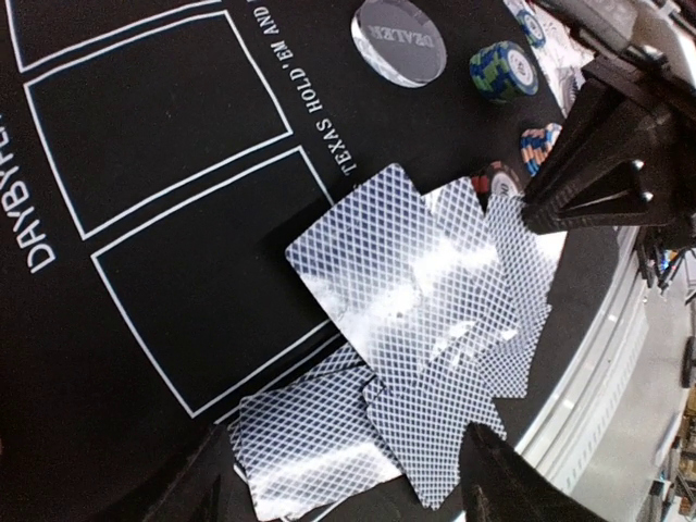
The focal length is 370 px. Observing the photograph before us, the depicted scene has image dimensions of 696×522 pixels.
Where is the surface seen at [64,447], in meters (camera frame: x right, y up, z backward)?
(-0.103, -0.071, -0.097)

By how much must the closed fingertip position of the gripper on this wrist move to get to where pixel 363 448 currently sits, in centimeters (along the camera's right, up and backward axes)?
(0.8, -3.2, -5.4)

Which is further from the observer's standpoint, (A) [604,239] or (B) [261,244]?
(A) [604,239]

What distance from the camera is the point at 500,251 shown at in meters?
0.17

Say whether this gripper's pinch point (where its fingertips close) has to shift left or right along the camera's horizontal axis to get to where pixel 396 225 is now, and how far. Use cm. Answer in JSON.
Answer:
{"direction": "right", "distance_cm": 2.1}

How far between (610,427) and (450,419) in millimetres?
277

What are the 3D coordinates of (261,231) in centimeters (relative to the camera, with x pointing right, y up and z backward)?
(-3.3, 1.0, -14.2)

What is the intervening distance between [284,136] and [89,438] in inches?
5.68

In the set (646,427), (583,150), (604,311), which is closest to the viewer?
(583,150)

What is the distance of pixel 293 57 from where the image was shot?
0.15m

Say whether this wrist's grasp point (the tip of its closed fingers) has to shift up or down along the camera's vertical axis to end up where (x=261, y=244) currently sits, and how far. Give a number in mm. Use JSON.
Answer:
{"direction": "up", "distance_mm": 57}

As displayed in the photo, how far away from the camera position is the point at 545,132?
0.22 metres

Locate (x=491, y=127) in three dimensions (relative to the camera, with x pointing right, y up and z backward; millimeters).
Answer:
(94, 83, -217)

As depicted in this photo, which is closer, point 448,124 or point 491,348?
point 491,348

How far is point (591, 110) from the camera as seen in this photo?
5.47 inches

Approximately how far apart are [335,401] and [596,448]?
0.32 m

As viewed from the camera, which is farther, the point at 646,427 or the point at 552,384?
the point at 646,427

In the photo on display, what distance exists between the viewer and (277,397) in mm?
136

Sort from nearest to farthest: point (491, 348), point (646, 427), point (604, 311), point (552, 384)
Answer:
point (491, 348)
point (552, 384)
point (604, 311)
point (646, 427)

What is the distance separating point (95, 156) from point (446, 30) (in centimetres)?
21.8

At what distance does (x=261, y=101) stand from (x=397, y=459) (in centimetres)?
17.1

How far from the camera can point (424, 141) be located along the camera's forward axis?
0.19 metres

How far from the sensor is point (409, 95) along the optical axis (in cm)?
18.6

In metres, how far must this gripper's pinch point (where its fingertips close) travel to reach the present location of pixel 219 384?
0.06

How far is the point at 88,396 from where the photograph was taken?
0.10 meters

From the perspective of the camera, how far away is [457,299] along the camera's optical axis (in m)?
0.16

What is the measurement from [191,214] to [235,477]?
0.344ft
